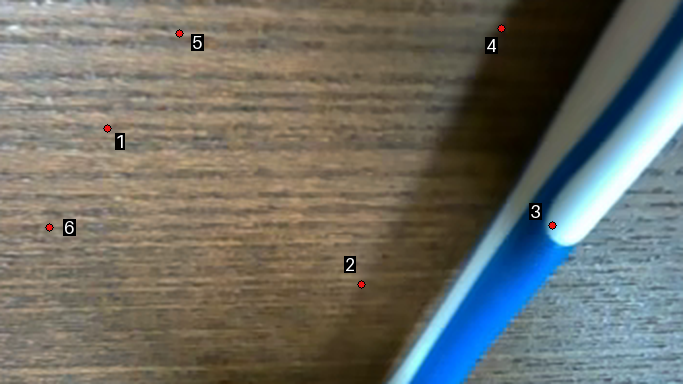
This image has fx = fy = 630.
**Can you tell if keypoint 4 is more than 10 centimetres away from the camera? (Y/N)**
N.

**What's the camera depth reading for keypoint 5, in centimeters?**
6.5

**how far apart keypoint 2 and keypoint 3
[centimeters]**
2.5

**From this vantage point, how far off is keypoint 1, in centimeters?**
6.8

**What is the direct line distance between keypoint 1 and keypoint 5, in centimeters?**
1.3

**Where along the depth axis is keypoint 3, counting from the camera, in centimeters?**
6.7

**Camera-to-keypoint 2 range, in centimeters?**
8.1

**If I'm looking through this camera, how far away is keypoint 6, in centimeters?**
7.3

